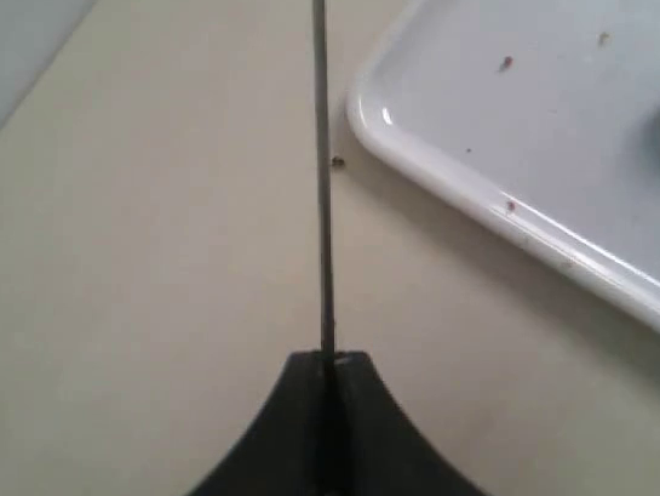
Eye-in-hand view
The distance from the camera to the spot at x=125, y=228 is 27.4 cm.
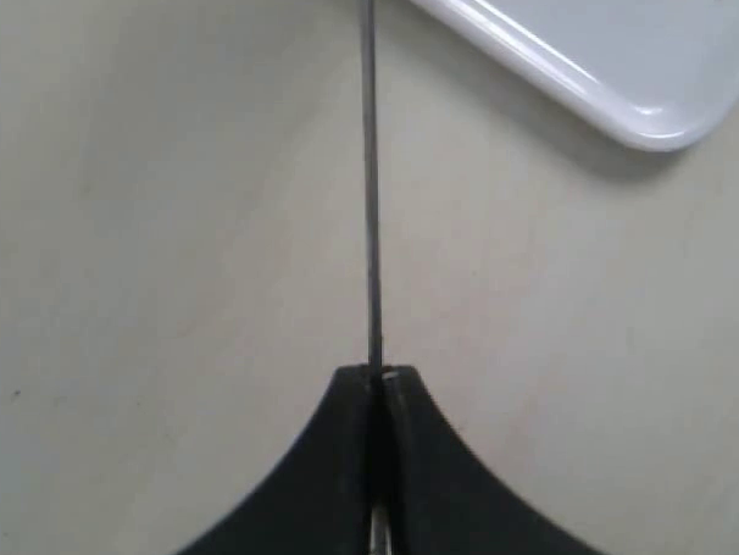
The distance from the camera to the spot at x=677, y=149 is 24.7 cm.
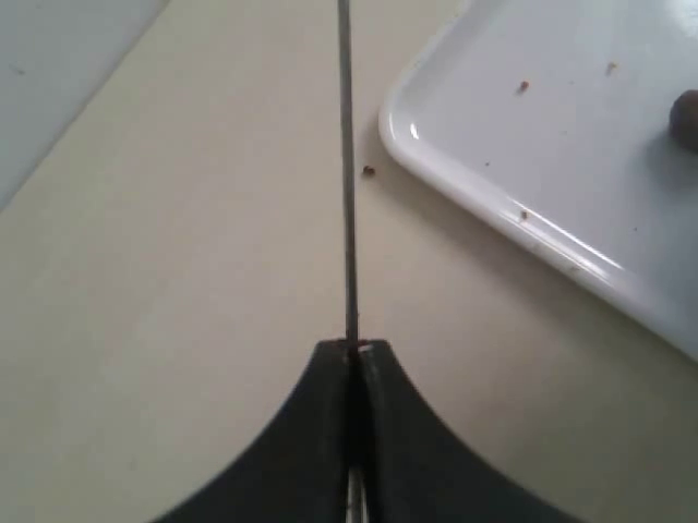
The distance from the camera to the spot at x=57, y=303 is 27.7 cm.
